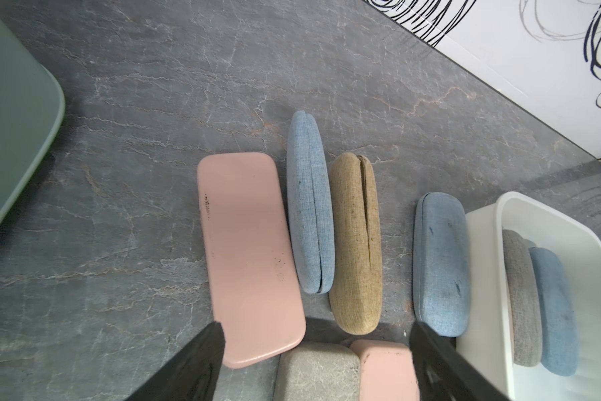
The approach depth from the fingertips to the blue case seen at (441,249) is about 15.1 cm.
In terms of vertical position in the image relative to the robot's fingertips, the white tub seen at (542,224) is further up.
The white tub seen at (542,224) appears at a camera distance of 32.5 cm.
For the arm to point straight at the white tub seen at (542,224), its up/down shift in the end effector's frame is 8.5 cm down.
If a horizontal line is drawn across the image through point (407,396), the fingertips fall above it.
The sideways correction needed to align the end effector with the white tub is 32.5 cm to the right.
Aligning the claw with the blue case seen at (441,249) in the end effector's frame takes 14.6 cm to the right and 7.8 cm down.
